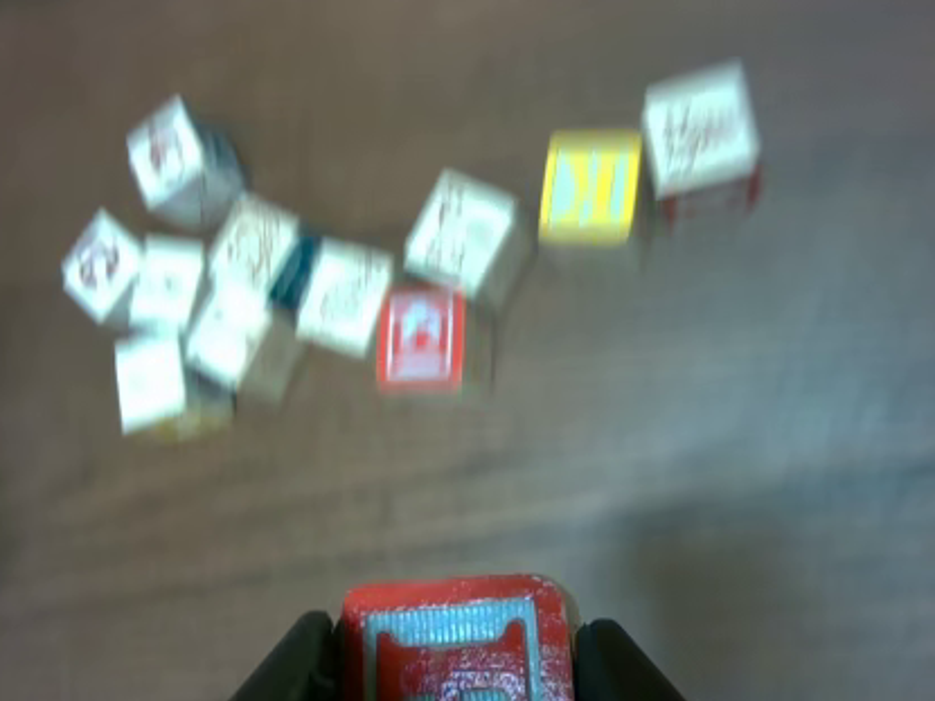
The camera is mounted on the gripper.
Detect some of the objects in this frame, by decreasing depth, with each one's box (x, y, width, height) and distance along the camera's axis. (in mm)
white cube block: [63, 212, 79, 113]; 288 mm
white cube block: [128, 97, 118, 135]; 283 mm
white cube block: [131, 237, 74, 97]; 276 mm
white cube block: [115, 334, 117, 103]; 267 mm
white cube block: [210, 196, 90, 102]; 265 mm
white cube block: [187, 282, 115, 119]; 261 mm
white cube block: [297, 239, 97, 119]; 249 mm
white cube block: [406, 169, 128, 140]; 238 mm
red cube block: [376, 289, 115, 108]; 235 mm
yellow cube block: [538, 131, 104, 135]; 225 mm
white cube block: [642, 61, 120, 158]; 219 mm

